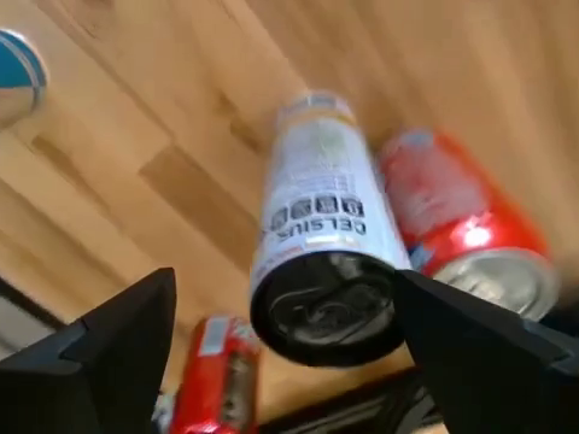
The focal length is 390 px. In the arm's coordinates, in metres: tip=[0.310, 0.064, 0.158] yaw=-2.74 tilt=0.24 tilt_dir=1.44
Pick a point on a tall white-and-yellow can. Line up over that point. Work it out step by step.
Tall white-and-yellow can: at (328, 229)
Spot straight below the gripper: (297, 250)
Error right in the image ≈ 0.010 m
Error up in the image ≈ 0.005 m
Image right, in the arm's axes = (cos(yaw), sin(yaw)) = (cos(-2.74), sin(-2.74)) = (-0.920, -0.391)
Image up, in the arm's axes = (-sin(yaw), cos(yaw)) = (0.391, -0.920)
Move = error right × image right + error up × image up = 0.010 × (-0.920, -0.391) + 0.005 × (0.391, -0.920) = (-0.007, -0.009) m
Goal = tip + move = (0.310, 0.064) + (-0.007, -0.009) = (0.303, 0.055) m
Distance to move = √((-0.007)² + (-0.009)²) = 0.011 m
Lined up before the move (within 0.02 m)? 0.011 < 0.02, so yes
